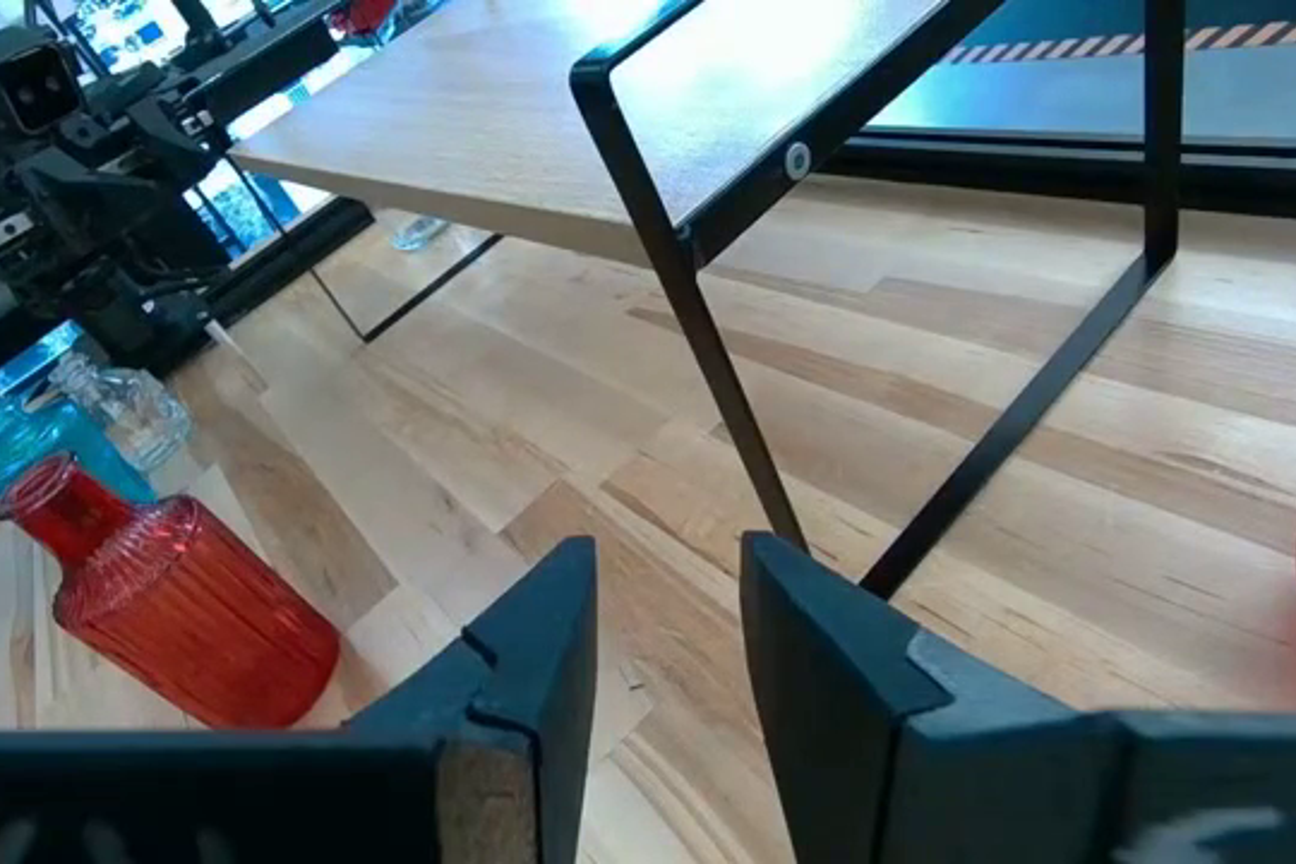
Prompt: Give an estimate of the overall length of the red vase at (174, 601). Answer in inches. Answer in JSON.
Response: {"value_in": 5.2}

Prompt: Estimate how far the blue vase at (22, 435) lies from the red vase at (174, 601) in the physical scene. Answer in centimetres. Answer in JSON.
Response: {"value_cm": 26.1}

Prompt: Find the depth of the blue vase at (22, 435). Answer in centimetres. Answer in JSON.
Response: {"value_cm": 44.5}

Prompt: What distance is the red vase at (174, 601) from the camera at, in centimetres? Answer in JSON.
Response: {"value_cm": 26.9}

